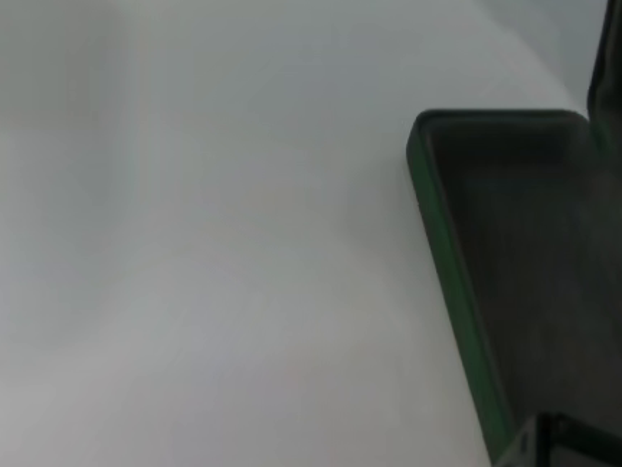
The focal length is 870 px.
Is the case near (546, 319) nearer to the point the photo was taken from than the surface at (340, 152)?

yes

